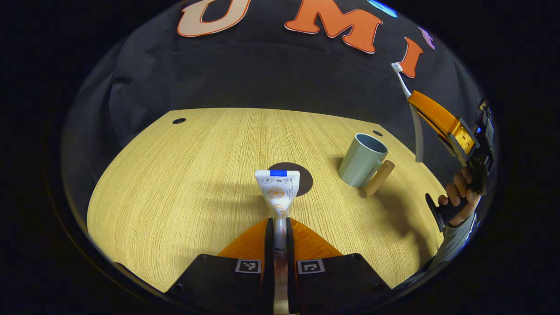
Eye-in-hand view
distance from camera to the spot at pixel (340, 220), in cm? That's 20.4 cm.
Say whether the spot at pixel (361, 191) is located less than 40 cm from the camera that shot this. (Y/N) Y.
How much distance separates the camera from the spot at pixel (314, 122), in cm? Roughly 52.9 cm.
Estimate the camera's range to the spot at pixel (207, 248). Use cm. It's roughly 14.0 cm from the lens.
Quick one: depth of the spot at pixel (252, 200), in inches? About 8.8 in from the camera.
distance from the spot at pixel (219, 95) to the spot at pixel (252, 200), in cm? Roughly 51.9 cm in a straight line.
